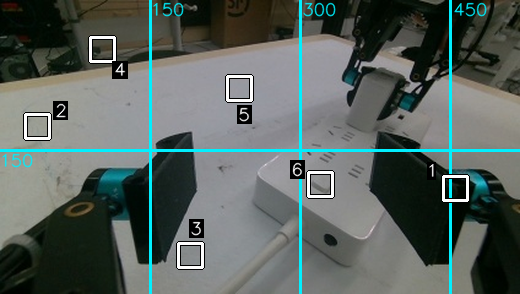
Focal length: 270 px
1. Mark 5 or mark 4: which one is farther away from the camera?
Mark 4.
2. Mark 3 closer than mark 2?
Yes.
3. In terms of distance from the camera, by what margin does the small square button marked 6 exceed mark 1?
4.7 inches.
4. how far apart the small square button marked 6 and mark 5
9.0 inches.
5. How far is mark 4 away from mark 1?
105.7 inches.
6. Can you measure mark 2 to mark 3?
8.5 inches.
